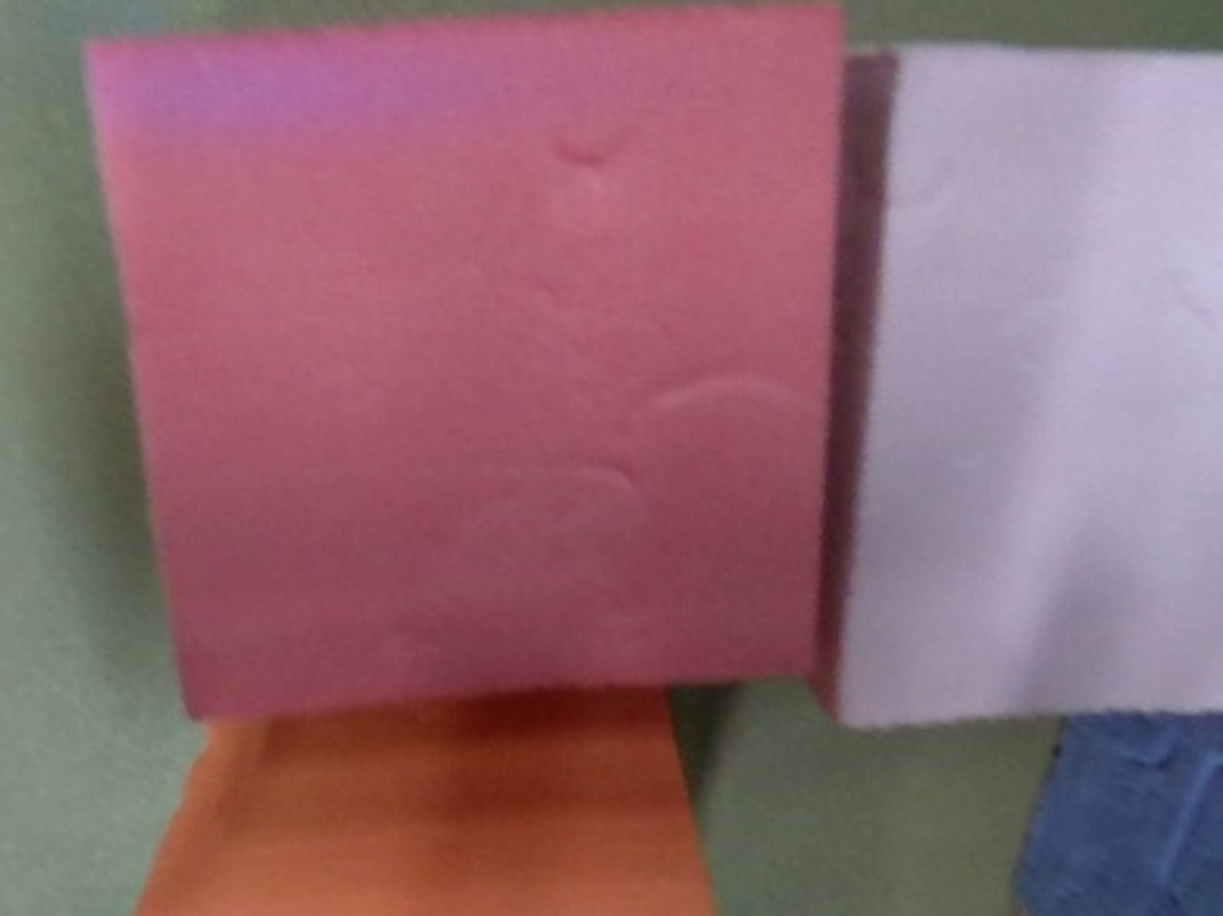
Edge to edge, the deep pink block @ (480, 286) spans 2.3 inches.
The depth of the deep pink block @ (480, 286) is 3.9 inches.
